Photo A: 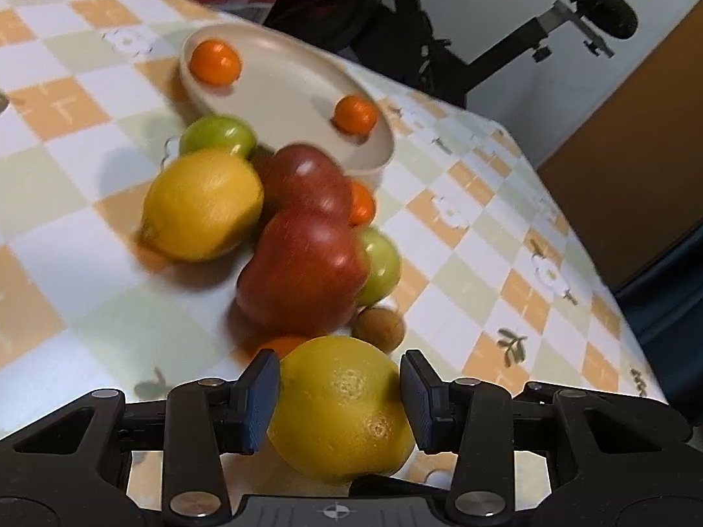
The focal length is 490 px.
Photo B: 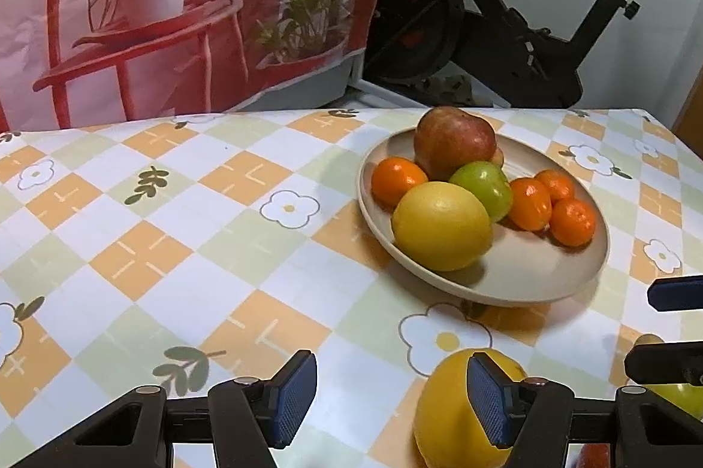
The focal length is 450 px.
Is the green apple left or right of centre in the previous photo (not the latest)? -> left
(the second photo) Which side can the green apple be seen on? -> right
